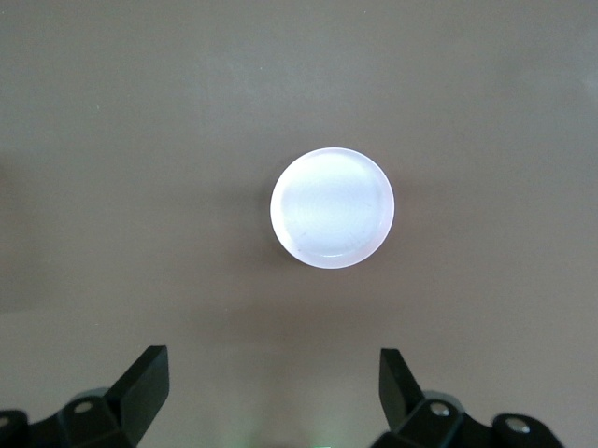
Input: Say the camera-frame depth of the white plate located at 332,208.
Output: 56 cm.
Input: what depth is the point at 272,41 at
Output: 50 cm.
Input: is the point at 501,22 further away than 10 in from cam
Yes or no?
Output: Yes.
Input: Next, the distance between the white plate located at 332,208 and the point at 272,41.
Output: 25 cm.
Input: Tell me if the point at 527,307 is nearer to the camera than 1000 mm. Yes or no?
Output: Yes.
